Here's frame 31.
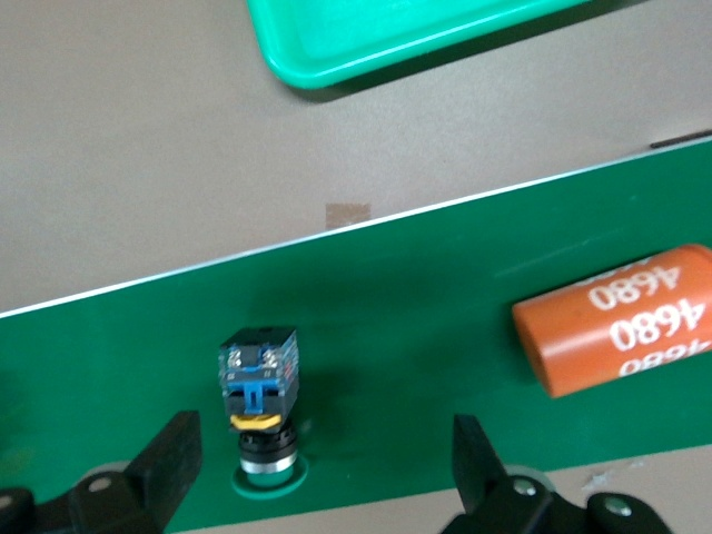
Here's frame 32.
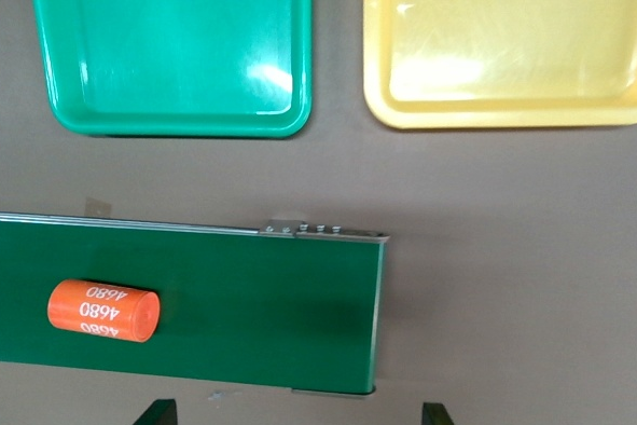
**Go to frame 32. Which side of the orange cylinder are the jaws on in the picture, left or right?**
right

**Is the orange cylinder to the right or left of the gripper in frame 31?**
right

